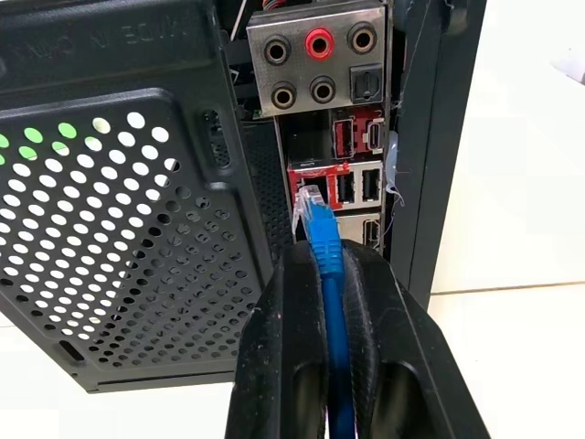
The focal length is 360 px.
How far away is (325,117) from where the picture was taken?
0.118m

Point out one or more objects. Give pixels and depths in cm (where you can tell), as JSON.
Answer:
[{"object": "black computer tower", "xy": [137, 165], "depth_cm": 11.5}, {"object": "blue ethernet cable", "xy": [324, 240]}]

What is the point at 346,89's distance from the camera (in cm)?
10.7

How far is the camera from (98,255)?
14.0 cm

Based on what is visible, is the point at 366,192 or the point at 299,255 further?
the point at 366,192

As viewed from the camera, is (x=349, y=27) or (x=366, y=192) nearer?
(x=349, y=27)

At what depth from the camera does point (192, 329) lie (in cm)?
17.3

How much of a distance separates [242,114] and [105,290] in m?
0.099

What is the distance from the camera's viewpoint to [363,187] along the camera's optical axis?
0.130 metres

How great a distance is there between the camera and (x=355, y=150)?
0.120 m

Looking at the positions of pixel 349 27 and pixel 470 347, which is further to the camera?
pixel 470 347

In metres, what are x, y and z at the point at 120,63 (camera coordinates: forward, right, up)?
(0.096, -0.045, 0.042)

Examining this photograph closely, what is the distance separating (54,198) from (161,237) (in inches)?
1.47

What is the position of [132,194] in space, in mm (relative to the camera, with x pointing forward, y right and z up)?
(122, -53, 8)

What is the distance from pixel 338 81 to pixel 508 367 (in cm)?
17.0

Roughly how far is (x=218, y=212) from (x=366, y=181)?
0.054m

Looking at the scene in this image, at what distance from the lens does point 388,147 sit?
12.0cm

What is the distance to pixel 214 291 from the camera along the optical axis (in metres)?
0.156
